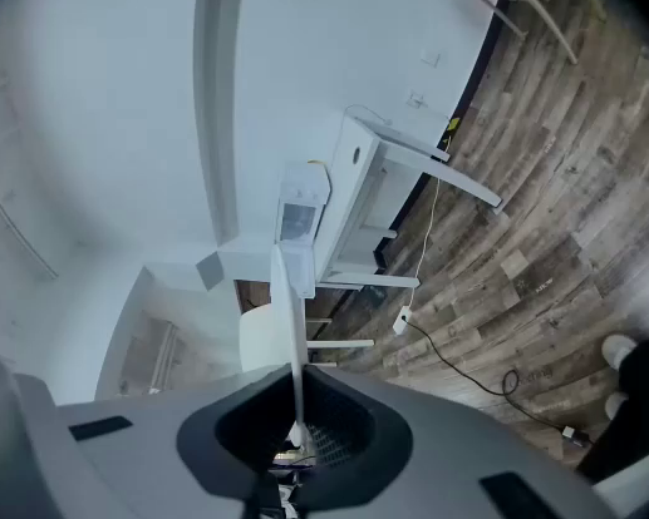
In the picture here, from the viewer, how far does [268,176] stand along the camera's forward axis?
116.5cm

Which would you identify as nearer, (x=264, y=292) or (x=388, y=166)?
(x=388, y=166)

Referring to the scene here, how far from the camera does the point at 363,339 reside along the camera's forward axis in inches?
77.22

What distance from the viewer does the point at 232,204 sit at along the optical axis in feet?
4.238

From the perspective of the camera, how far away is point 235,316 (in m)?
2.403

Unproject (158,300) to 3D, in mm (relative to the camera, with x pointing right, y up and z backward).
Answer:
(-2207, -527, -1964)

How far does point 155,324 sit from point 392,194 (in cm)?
388.4

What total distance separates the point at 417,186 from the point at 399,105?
601 millimetres

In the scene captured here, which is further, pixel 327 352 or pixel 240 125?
pixel 327 352

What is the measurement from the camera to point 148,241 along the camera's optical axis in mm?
1208

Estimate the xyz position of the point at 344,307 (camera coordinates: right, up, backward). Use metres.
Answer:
(0.281, -0.662, -2.551)

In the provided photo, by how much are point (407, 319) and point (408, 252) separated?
0.520 meters

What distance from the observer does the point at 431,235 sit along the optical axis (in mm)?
1257

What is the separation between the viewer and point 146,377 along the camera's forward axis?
1954mm

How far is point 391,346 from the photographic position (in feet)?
4.923

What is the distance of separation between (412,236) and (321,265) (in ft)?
2.838

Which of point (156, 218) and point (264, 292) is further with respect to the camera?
point (264, 292)
